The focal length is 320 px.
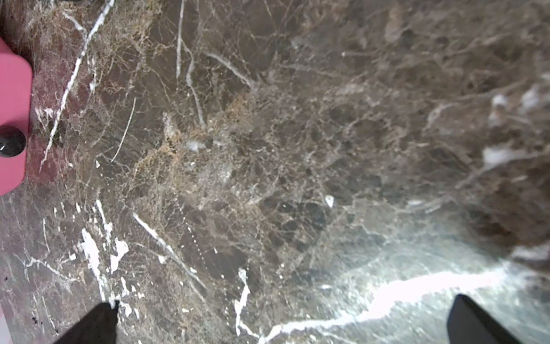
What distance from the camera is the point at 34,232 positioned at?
16.12 inches

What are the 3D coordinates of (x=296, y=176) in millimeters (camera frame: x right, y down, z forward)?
(10, 2, 159)

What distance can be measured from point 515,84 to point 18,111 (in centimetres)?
41.7

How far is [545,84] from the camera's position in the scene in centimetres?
9.9

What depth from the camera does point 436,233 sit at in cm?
12.9

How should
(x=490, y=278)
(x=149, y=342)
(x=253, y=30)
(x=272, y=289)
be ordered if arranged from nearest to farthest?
1. (x=490, y=278)
2. (x=253, y=30)
3. (x=272, y=289)
4. (x=149, y=342)

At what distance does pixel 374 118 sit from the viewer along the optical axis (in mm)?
130

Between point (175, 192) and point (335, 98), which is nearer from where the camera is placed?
point (335, 98)

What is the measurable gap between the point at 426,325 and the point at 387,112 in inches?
3.32

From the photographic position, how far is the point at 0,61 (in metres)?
0.281

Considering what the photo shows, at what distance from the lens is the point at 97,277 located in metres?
0.324

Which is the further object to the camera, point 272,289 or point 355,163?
point 272,289

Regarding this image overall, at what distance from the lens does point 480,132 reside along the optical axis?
11.1cm

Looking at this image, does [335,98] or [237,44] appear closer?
[335,98]

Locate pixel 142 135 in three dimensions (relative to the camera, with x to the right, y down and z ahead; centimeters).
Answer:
(-9.6, -2.5, 22.5)

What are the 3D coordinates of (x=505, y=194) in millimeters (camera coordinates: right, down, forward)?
(79, 7, 113)

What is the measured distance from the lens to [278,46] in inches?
5.78

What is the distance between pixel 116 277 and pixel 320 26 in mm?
280

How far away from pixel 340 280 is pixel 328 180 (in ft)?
0.152

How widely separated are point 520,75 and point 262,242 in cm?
13.5

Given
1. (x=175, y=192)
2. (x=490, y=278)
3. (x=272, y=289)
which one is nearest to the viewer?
(x=490, y=278)

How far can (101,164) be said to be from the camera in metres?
0.269
